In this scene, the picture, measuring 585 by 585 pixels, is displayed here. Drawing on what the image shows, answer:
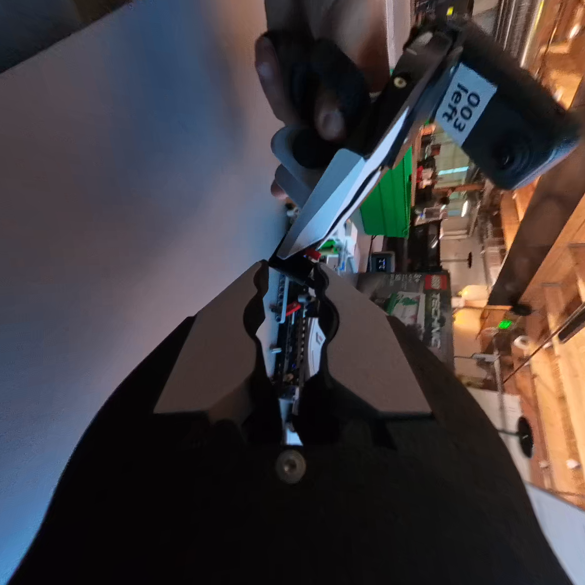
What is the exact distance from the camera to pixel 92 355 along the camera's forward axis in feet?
0.395

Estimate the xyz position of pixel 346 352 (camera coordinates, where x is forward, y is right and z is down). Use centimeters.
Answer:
(7.9, 1.7, 1.9)

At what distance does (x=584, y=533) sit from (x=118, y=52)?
847mm

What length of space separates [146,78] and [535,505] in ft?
2.487

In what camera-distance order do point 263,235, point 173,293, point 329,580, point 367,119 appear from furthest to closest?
point 263,235, point 173,293, point 367,119, point 329,580

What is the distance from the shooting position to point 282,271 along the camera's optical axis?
0.471 feet

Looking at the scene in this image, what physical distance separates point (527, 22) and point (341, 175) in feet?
24.776

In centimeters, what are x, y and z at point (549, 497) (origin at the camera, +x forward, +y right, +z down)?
(45.1, 45.8, 36.6)

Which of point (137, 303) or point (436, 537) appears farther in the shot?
point (137, 303)

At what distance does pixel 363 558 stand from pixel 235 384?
4.4cm

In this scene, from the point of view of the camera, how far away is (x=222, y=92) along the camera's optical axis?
0.189m

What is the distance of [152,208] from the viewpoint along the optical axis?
0.144 m

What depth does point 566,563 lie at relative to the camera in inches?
15.78

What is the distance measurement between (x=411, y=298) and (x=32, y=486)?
0.554m

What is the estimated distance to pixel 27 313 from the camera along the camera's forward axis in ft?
0.329

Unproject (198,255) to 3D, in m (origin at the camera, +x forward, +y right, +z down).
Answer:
(0.174, -0.064, -0.025)

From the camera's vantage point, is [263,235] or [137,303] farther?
[263,235]

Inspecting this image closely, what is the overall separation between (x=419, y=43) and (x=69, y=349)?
0.226 m

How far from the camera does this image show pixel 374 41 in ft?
0.475

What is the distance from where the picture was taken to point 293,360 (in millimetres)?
272

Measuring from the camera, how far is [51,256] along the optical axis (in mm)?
106

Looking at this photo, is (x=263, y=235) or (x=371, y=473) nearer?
(x=371, y=473)

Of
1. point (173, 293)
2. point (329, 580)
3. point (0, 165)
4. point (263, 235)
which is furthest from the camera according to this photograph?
point (263, 235)
